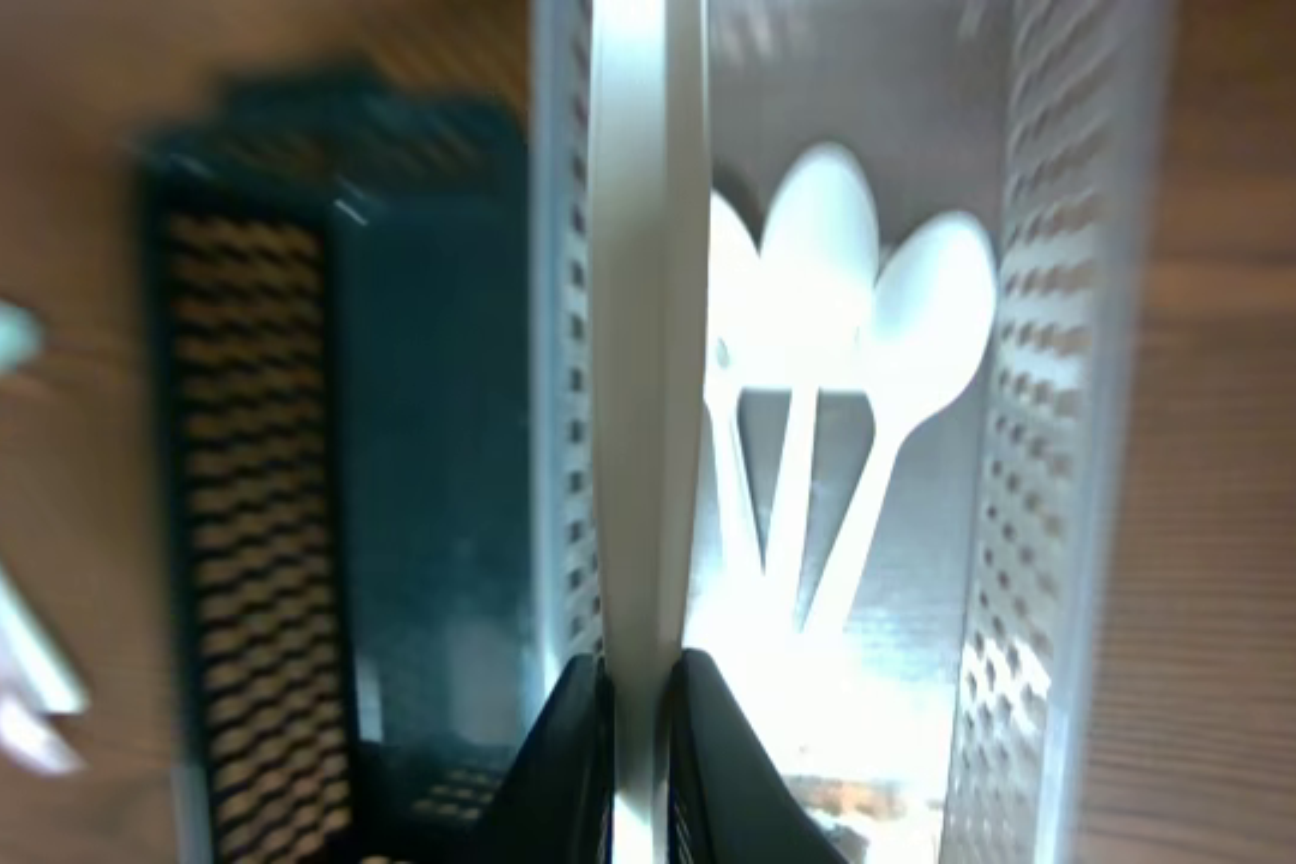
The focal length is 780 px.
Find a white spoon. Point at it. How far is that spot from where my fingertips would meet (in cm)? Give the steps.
Where the fingertips would meet: pixel (622, 714), depth ≈ 9.5 cm
White spoon: pixel (932, 303), depth ≈ 24.1 cm
Forward = object depth − fingertip depth = 24.1 − 9.5 = 14.6 cm
Right of the fingertips ≈ 9.6 cm
Down from the fingertips ≈ -7.3 cm
Total distance = √(forward² + right² + down²) = √(14.6² + 9.6² + (-7.3)²) = 18.9 cm
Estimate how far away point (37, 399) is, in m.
0.357
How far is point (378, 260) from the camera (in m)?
0.290
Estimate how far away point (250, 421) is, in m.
0.263
